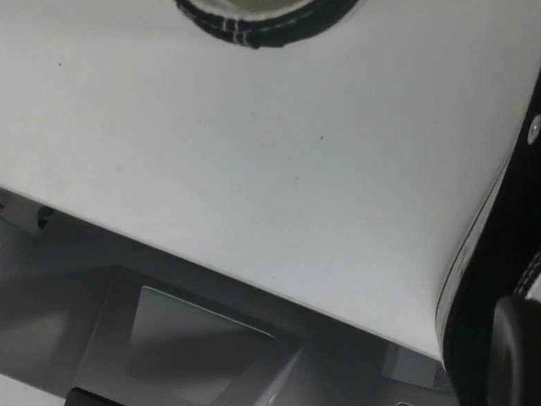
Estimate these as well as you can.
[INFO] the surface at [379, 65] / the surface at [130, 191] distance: 4 in
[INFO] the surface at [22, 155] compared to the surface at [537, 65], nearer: The surface at [537, 65]
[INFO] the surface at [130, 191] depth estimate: 10 in
